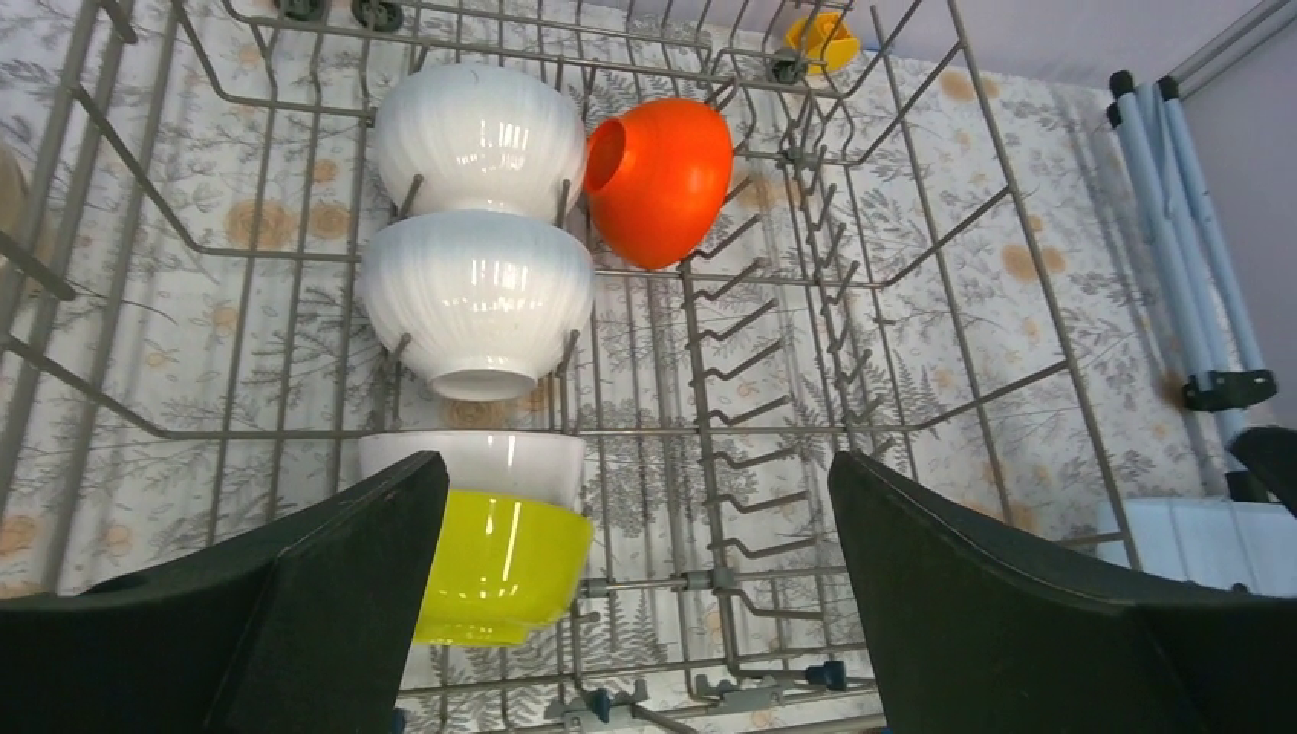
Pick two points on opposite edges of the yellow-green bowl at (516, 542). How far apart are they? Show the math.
Real size ≈ 6.4 cm
Edges: (488, 646), (524, 499)
Size in pixels = √((524 - 488)² + (646 - 499)²) = 151 px
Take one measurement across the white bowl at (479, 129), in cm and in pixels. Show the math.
Real size ≈ 11.0 cm
Edges: (374, 135), (585, 147)
Size in pixels = √((585 - 374)² + (147 - 135)²) = 211 px
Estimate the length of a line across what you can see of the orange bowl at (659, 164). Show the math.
Real size ≈ 10.2 cm
Edges: (646, 268), (667, 99)
Size in pixels = √((667 - 646)² + (268 - 99)²) = 170 px
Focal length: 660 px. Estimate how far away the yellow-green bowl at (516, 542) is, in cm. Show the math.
Distance from the camera = focal length · real size / size in pixels = 660 · 6.4 / 151 = 28.0 cm
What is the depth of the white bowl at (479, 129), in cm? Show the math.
Distance from the camera = focal length · real size / size in pixels = 660 · 11.0 / 211 = 34.4 cm
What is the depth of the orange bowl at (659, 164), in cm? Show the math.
Distance from the camera = focal length · real size / size in pixels = 660 · 10.2 / 170 = 39.6 cm
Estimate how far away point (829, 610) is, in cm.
42.8
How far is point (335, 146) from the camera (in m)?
0.45
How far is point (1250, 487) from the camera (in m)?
0.53
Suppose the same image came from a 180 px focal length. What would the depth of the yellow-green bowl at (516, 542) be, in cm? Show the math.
Distance from the camera = focal length · real size / size in pixels = 180 · 6.4 / 151 = 7.6 cm
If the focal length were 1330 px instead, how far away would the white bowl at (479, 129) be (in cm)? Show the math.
Distance from the camera = focal length · real size / size in pixels = 1330 · 11.0 / 211 = 69.3 cm
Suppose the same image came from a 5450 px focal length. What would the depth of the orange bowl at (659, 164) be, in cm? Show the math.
Distance from the camera = focal length · real size / size in pixels = 5450 · 10.2 / 170 = 327.0 cm
